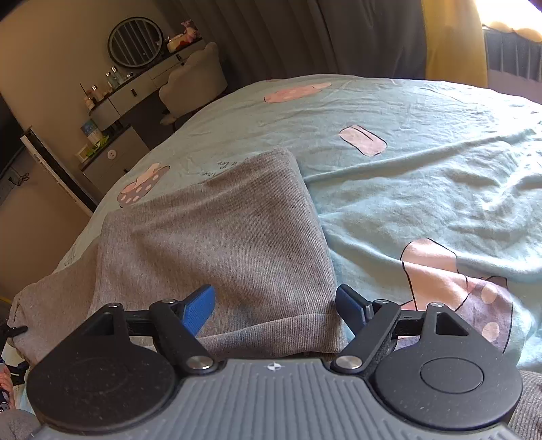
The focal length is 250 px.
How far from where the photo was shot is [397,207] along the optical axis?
0.211 meters

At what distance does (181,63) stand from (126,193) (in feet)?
4.340

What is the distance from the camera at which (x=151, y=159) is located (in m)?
0.586

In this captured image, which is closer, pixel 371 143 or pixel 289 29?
pixel 371 143

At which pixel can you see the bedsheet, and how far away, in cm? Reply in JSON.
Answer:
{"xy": [423, 175], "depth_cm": 22.0}

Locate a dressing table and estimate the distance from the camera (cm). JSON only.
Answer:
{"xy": [142, 91], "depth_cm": 121.1}

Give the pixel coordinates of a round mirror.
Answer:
(135, 41)

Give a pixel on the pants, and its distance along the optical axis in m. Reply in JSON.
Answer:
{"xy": [216, 237], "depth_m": 0.230}

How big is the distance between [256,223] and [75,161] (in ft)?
5.903

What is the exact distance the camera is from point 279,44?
1131mm

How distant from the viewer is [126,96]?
115.7 cm

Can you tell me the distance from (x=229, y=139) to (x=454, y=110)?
405 mm

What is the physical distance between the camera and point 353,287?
186 millimetres

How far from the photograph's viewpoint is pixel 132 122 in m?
1.295

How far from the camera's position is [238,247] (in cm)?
22.0

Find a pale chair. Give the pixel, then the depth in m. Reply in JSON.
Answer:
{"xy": [195, 83], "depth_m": 1.222}

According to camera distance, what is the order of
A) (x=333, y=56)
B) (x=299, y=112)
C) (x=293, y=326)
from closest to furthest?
(x=293, y=326)
(x=299, y=112)
(x=333, y=56)

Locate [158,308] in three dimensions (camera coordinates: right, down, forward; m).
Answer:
(-0.045, 0.030, 0.087)

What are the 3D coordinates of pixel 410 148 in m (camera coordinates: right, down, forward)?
(0.156, -0.097, 0.255)

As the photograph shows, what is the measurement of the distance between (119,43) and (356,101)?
1.891 meters

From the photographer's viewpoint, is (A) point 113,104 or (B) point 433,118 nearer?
(B) point 433,118

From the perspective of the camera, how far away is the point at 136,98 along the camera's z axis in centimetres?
120.3
